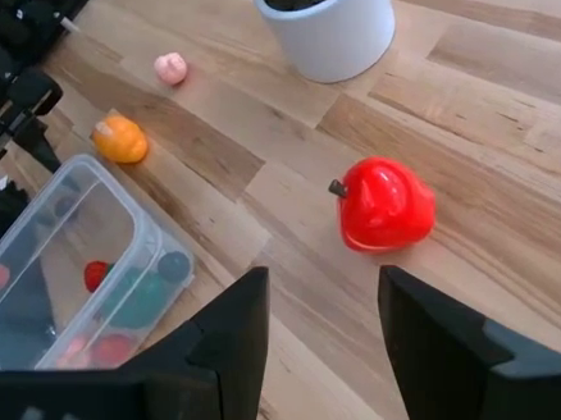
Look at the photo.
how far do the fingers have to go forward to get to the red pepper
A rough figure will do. 13 cm
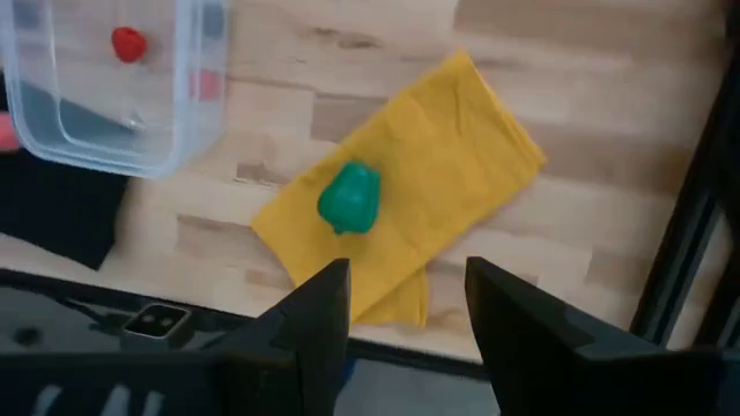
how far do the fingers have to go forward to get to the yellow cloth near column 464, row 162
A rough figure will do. 20 cm
